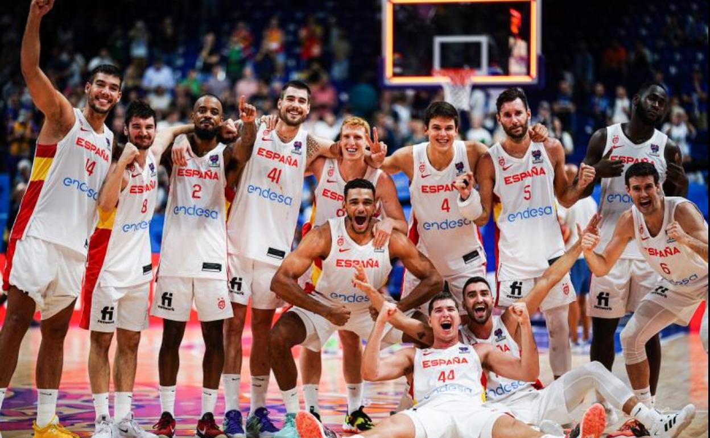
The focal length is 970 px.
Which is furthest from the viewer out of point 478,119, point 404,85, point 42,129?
point 478,119

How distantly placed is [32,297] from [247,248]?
1.79 metres

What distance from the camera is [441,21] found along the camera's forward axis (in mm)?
14273

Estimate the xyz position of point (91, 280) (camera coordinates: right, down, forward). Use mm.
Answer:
(-2050, 476, 7590)

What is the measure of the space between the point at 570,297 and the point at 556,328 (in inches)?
11.2

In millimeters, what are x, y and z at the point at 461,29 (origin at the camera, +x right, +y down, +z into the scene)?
(1537, -2741, 14117)

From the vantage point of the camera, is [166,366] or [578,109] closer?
[166,366]

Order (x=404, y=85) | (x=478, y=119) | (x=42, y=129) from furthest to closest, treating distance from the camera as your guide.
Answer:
(x=478, y=119), (x=404, y=85), (x=42, y=129)

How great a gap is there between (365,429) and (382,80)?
6.45 meters

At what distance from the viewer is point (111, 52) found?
21.8 m

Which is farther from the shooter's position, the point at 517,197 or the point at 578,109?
the point at 578,109

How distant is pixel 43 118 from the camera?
1889cm

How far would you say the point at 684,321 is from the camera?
8.20 metres

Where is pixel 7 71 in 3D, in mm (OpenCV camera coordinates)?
(-7671, -3255, 21484)

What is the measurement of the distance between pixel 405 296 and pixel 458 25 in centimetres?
732

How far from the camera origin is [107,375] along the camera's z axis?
747cm

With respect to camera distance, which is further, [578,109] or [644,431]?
[578,109]

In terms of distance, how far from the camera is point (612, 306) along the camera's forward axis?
8.26 meters

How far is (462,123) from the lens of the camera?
1803cm

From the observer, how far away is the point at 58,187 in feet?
23.6

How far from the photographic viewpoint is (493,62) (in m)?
13.4

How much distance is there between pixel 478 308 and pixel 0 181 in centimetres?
1178

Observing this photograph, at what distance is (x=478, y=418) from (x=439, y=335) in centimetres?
79
